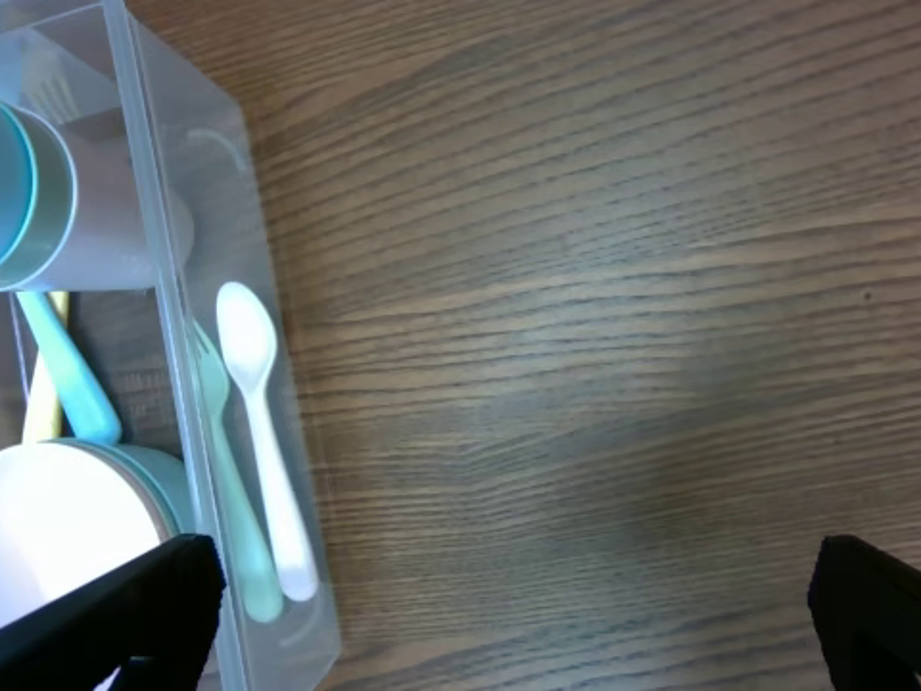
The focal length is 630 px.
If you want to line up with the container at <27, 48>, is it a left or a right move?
left
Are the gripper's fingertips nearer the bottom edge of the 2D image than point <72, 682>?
no
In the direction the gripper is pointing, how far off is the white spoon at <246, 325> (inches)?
about 7.6in
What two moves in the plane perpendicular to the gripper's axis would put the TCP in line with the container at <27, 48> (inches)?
left by 8.1in, up by 3.0in
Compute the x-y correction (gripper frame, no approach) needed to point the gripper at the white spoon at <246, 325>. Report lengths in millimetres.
left by 122mm, down by 41mm
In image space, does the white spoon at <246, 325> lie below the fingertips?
no
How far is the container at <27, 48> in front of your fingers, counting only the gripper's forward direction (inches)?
about 8.6in
